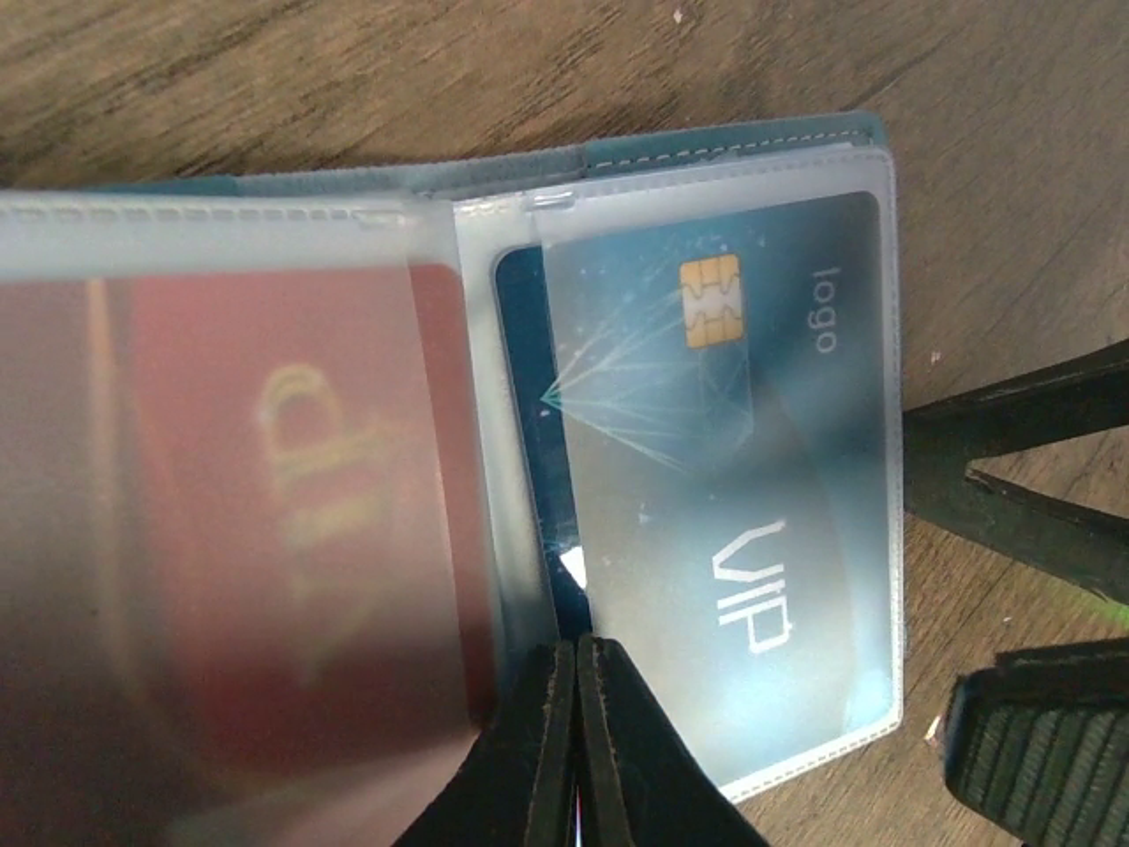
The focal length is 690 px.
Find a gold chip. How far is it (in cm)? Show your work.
Location: (711, 299)
Opposite edges: (707, 258), (717, 342)
Span in the image = sqrt((717 - 707)^2 + (342 - 258)^2) = 85 px
Physical span: about 1.1 cm
Depth = focal length * physical span / span in the image = 690 * 1.1 / 85 = 8.9 cm
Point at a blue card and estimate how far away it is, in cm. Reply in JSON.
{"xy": [695, 360], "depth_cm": 8.9}
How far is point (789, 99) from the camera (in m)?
0.110
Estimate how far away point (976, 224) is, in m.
0.140
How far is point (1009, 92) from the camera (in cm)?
14.0
